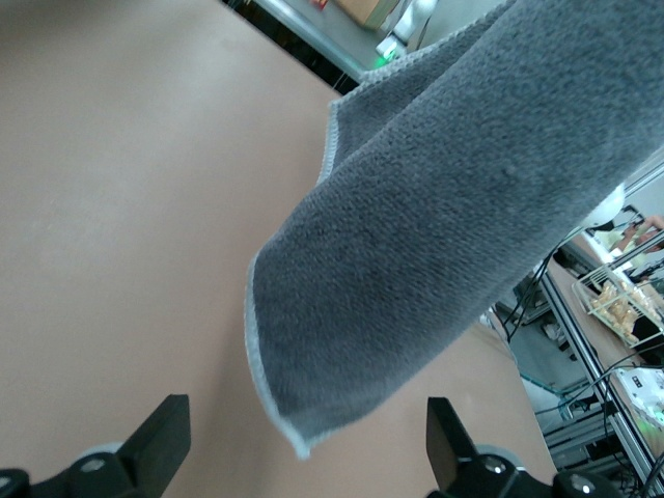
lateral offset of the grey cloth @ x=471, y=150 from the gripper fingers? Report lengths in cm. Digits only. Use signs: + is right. +6.2
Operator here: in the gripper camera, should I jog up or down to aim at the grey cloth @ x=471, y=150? up
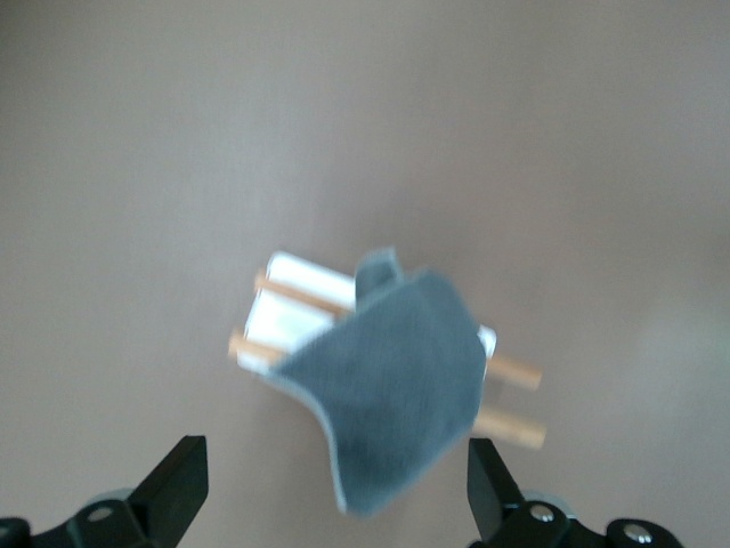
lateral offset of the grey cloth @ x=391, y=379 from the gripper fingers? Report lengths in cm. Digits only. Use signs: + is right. +2.5
